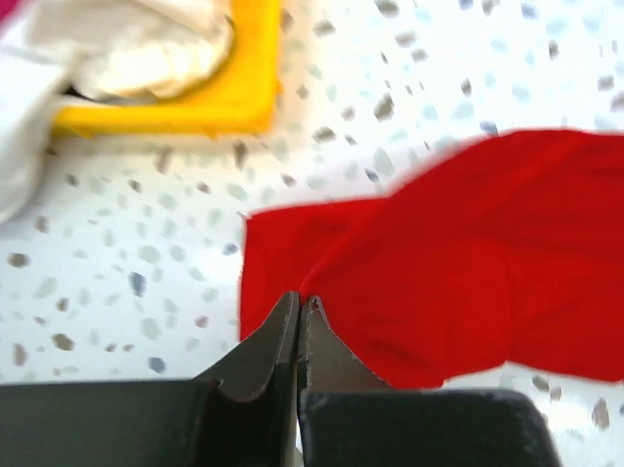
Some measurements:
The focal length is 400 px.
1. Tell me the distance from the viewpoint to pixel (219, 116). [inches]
12.0 inches.
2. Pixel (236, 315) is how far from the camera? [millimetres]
339 millimetres.
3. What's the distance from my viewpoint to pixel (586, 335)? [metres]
0.288 metres.
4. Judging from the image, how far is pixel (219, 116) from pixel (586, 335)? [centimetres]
32.3 centimetres.
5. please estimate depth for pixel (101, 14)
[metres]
0.309 metres.
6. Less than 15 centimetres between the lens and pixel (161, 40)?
Nope.
